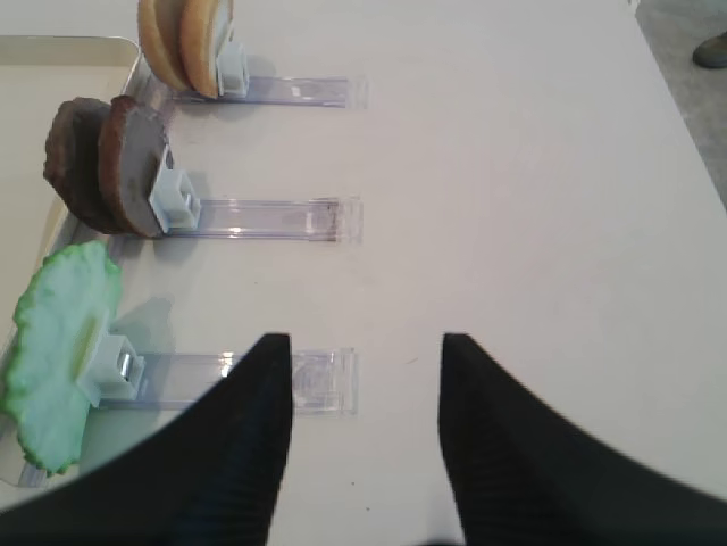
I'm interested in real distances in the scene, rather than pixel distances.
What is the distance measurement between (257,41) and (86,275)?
1.024ft

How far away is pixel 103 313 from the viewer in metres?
0.288

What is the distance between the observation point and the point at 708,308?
0.355 m

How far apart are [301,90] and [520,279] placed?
0.797 ft

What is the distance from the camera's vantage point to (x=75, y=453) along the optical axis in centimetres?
25.9

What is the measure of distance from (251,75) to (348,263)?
212 millimetres

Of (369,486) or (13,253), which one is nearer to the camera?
(369,486)

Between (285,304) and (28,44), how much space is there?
319 mm

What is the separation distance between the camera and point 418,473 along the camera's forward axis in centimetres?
28.5

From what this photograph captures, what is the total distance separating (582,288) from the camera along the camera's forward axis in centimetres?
35.9

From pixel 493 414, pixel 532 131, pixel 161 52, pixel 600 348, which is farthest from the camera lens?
pixel 532 131

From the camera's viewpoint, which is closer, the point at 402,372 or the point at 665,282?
the point at 402,372

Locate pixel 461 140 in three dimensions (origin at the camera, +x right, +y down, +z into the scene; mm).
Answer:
(75, -91, 438)

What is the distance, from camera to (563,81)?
491mm

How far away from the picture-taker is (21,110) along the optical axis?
1.385 ft

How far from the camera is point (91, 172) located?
0.305 meters

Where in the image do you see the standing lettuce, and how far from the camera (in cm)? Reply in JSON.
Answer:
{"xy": [57, 342], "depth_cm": 25.1}

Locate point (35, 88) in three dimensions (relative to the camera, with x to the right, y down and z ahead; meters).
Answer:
(-0.260, -0.132, 0.440)
